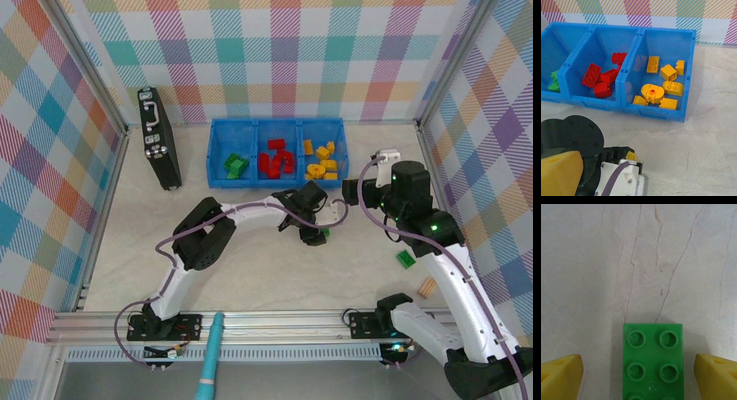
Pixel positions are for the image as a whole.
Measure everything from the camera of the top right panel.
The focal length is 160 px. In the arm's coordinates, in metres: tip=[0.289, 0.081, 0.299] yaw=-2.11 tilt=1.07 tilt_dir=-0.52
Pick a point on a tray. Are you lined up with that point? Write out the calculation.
Tray: at (664, 112)
Going straight down, the gripper lands at: (666, 195)
Gap right in the picture ≈ 0.002 m
Gap up in the picture ≈ 0.162 m
Picture right, in the arm's axes = (cos(yaw), sin(yaw)) = (cos(-2.11), sin(-2.11)) = (-0.513, -0.858)
Picture up, in the arm's axes = (-sin(yaw), cos(yaw)) = (0.858, -0.513)
Move = gap right · picture right + gap up · picture up = 0.002 · (-0.513, -0.858) + 0.162 · (0.858, -0.513) = (0.138, -0.085) m
Target = tip + move = (0.289, 0.081) + (0.138, -0.085) = (0.427, -0.004) m
Length of the move = √(0.138² + (-0.085)²) = 0.162 m
Lined up (within 0.02 m)? 0.162 ≥ 0.02, so no
